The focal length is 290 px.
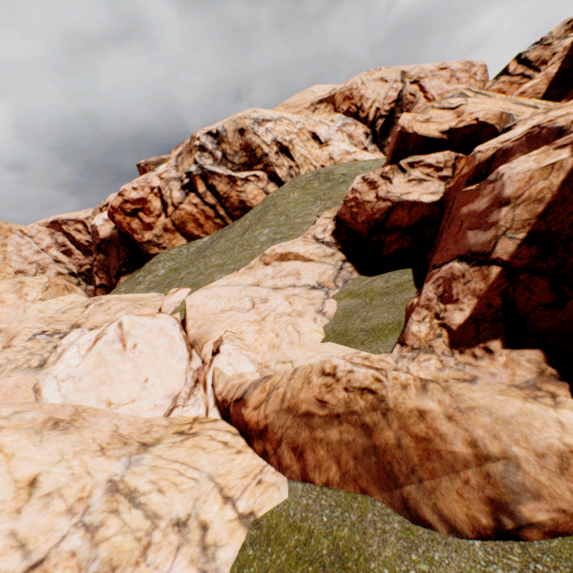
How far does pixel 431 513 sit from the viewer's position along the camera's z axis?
399cm

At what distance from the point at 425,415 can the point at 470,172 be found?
9.88 m

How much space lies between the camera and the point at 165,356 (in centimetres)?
941

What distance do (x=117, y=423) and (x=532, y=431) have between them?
28.2ft

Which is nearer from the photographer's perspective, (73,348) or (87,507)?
(87,507)

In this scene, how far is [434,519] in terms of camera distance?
12.9ft

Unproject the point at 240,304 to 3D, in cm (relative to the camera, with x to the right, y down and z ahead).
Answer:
(-214, 85, 1328)

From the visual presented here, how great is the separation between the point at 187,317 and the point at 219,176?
31106 millimetres

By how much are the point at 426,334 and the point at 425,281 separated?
8.52ft

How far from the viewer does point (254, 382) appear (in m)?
7.77

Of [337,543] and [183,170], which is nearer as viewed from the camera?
[337,543]

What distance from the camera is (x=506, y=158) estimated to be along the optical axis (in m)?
9.32

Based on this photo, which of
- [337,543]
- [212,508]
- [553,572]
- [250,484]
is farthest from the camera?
[250,484]

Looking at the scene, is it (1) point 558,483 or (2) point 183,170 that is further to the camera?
(2) point 183,170

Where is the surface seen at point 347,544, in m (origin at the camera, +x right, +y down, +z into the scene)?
(0.92, 3.86, 4.28)

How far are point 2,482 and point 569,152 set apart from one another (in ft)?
42.6

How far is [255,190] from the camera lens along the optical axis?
39719 mm

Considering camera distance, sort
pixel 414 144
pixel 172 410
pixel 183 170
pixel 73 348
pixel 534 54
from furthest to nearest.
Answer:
pixel 534 54, pixel 183 170, pixel 414 144, pixel 73 348, pixel 172 410

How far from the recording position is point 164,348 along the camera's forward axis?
9477mm

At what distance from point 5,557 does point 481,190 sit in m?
12.7

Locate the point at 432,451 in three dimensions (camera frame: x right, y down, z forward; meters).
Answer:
(2.16, 2.44, 4.23)

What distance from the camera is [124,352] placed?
29.6 ft

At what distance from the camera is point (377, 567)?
3861 millimetres
